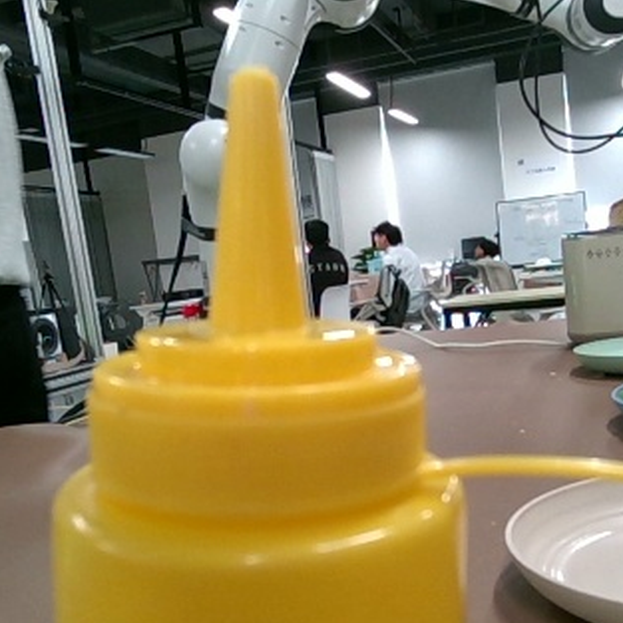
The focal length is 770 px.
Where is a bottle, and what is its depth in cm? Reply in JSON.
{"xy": [257, 562], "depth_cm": 7.8}
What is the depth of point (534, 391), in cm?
90.9
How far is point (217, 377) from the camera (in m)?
0.083
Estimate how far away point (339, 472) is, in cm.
8.2
